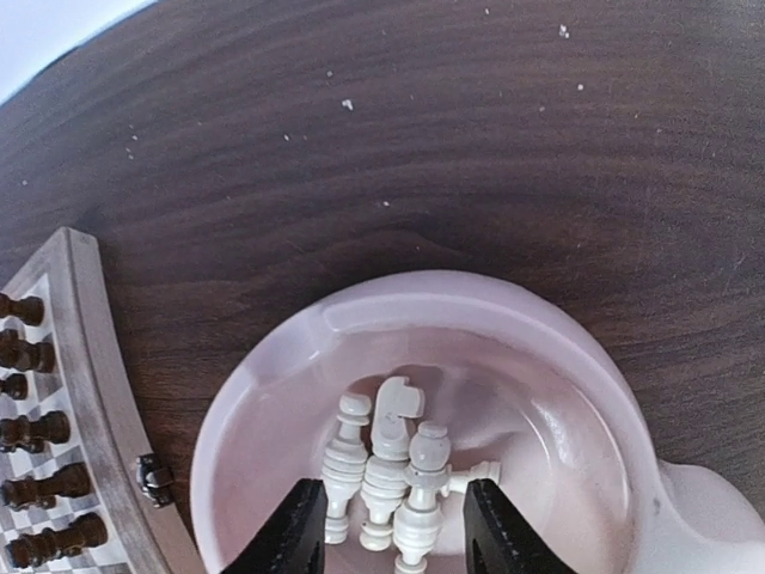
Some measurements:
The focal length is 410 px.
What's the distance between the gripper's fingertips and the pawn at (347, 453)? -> 1.9 in
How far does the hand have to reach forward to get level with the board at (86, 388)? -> 2.2 in
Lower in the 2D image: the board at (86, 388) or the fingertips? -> The fingertips
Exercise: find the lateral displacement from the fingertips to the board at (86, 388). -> Left 5.7 in
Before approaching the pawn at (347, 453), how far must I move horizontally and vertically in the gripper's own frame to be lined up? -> Left 0.7 in; down 1.0 in
